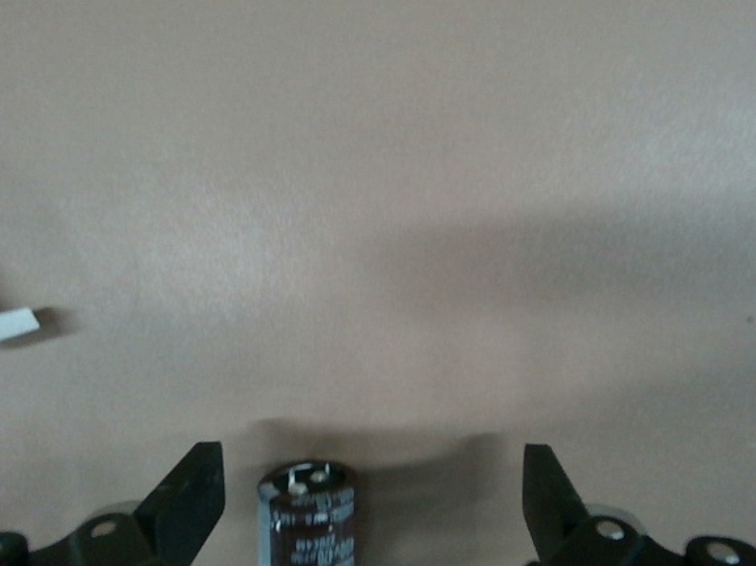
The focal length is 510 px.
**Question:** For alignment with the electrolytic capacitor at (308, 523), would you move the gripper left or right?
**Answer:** left

